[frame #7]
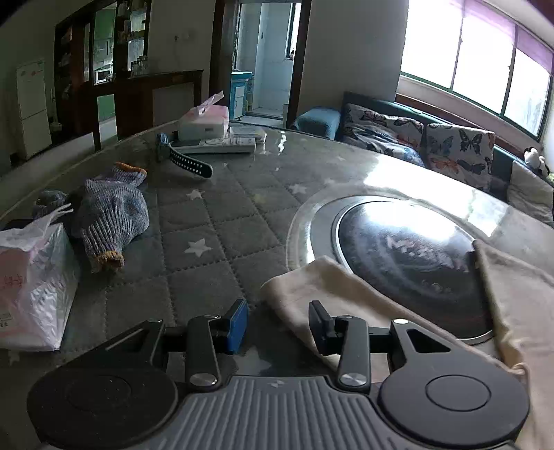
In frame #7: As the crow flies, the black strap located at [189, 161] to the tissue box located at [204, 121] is 12.3 cm.
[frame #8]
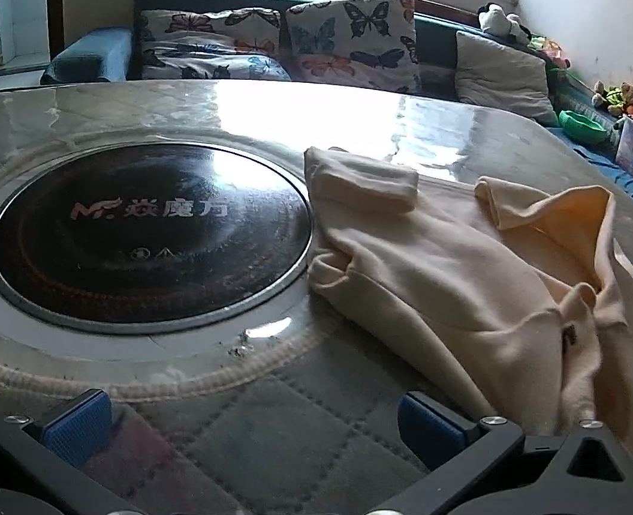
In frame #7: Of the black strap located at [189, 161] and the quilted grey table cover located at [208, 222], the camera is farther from the black strap.
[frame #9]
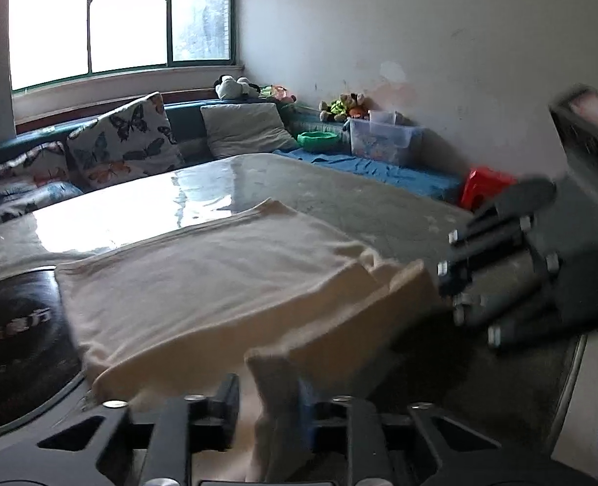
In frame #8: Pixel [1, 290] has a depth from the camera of 20.3 cm.
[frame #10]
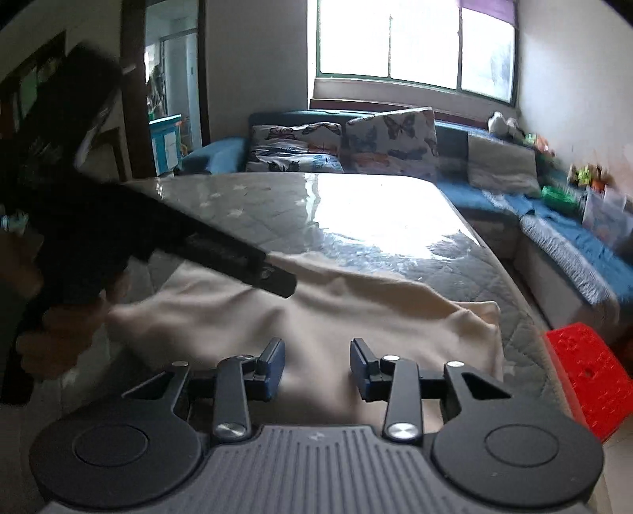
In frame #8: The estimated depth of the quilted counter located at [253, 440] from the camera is 16.1 cm.
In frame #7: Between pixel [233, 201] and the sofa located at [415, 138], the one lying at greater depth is the sofa located at [415, 138].
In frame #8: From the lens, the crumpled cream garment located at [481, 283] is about 22.5 cm away.
